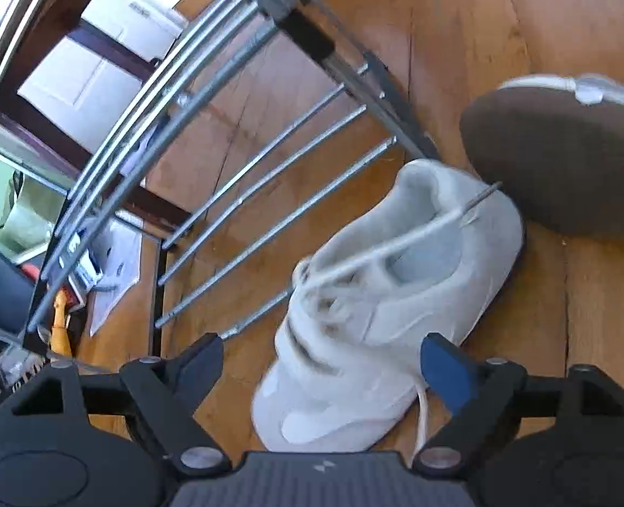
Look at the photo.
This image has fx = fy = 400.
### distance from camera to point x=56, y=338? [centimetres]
Depth: 77.0 cm.

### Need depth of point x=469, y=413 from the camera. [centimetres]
That's 6.9 cm.

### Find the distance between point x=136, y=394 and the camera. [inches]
Somewhere near 3.0 in.

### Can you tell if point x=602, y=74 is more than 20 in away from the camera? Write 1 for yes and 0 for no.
0

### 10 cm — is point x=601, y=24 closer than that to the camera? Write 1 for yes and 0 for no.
0

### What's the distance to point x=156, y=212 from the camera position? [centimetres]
58.2 cm, roughly.

